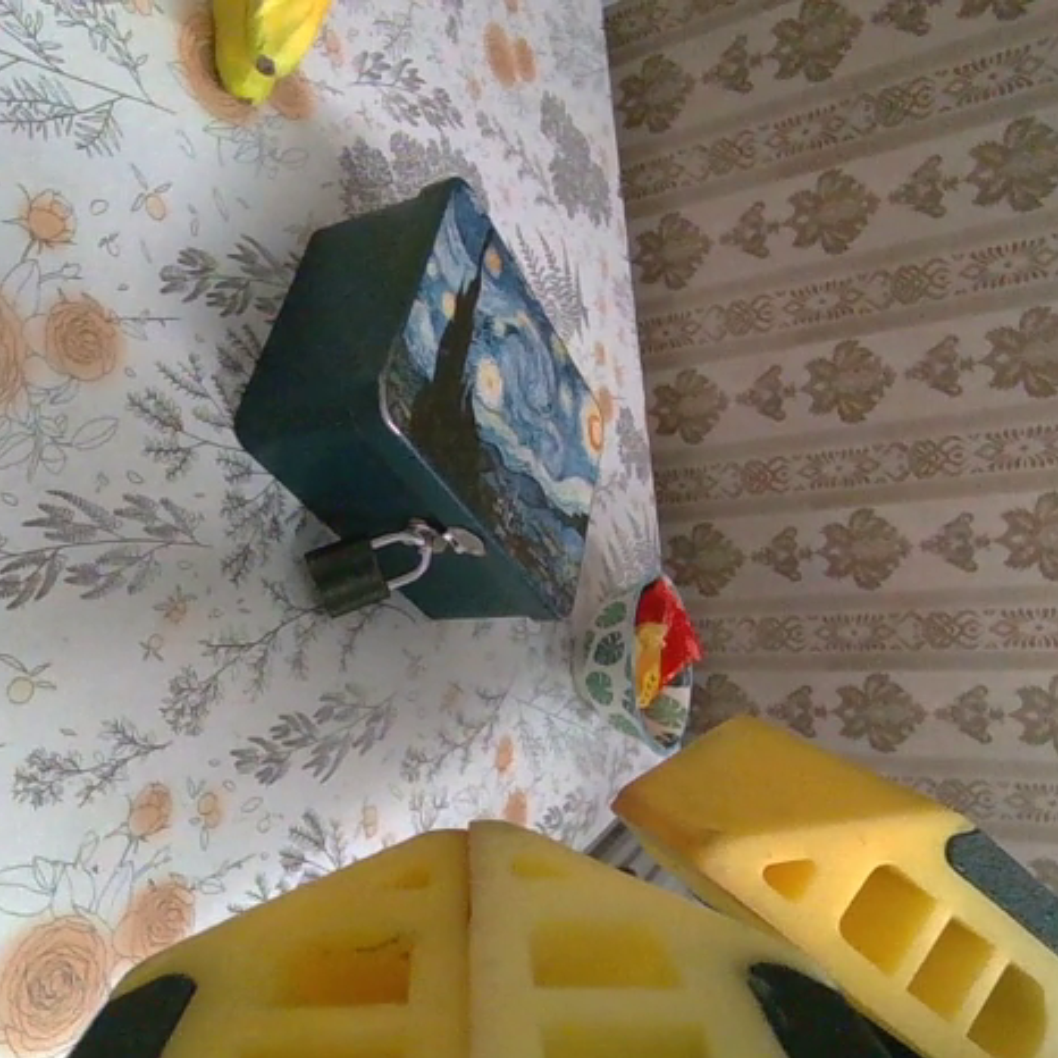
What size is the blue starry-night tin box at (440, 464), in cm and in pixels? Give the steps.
Physical size ≈ 19.6 cm
Opposite edges: (318, 231), (519, 613)
Size in the image = √((519 - 318)² + (613 - 231)²) = 432 px
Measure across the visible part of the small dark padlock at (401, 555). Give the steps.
Physical size ≈ 6.7 cm
Opposite edges: (315, 587), (464, 532)
Size in the image = √((464 - 315)² + (587 - 532)²) = 159 px
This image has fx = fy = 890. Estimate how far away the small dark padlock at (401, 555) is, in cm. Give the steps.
Depth = focal length × physical size / size in the image = 890 × 6.7 / 159 = 37.5 cm
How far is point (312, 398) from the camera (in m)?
0.328
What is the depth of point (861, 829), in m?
0.102
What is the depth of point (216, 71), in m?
0.355
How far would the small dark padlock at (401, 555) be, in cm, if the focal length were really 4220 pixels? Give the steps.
Depth = focal length × physical size / size in the image = 4220 × 6.7 / 159 = 177.8 cm
